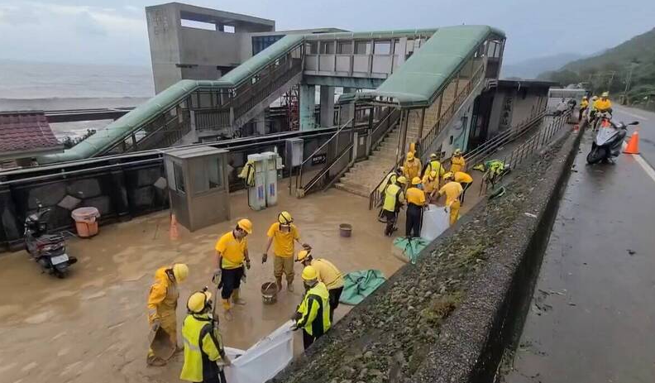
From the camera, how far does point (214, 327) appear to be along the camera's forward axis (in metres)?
3.70

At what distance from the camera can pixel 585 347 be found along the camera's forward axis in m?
3.45

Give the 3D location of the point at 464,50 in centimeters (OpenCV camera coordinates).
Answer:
(515, -529, 1299)

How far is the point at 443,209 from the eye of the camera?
8.12 m

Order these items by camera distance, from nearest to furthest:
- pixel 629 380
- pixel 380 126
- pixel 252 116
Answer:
pixel 629 380 → pixel 380 126 → pixel 252 116

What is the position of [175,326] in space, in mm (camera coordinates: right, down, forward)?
(-2146, 1906, 4881)

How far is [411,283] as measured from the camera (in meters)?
4.73

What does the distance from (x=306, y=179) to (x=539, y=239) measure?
362 inches

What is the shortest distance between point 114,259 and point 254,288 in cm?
334

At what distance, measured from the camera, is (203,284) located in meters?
6.70

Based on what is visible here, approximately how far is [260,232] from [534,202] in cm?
628

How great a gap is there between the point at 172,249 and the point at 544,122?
77.2ft

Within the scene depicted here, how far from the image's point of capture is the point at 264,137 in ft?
40.6

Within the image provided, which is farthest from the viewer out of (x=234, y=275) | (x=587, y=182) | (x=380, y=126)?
(x=380, y=126)

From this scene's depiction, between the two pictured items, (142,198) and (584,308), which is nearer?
(584,308)

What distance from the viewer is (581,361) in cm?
327

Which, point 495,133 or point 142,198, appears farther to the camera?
point 495,133

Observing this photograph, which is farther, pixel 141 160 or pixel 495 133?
pixel 495 133

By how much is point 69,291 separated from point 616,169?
1438 cm

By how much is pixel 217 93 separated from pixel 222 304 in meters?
13.4

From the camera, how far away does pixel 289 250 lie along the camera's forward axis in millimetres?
6194

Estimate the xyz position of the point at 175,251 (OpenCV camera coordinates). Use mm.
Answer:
(-3467, 1379, 7889)

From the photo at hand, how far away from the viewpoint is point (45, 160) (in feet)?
36.8
